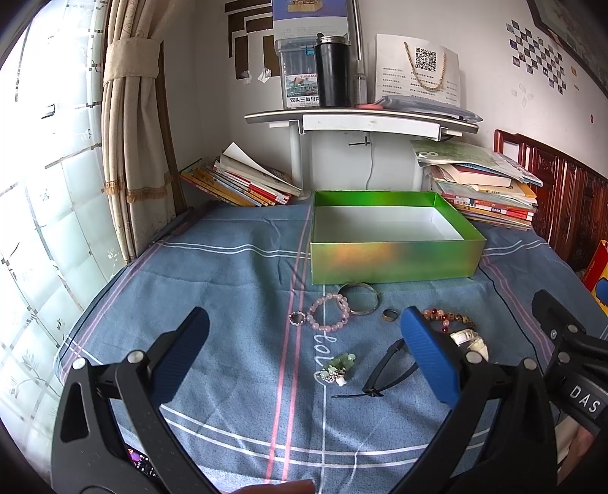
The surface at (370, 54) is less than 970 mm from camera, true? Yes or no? Yes
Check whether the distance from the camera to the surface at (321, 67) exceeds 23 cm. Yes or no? Yes
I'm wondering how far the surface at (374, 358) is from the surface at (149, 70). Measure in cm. 63.9 cm
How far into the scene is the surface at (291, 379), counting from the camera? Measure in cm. 21.2 cm
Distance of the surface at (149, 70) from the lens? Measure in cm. 30.8 cm
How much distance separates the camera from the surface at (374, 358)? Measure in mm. 227 mm
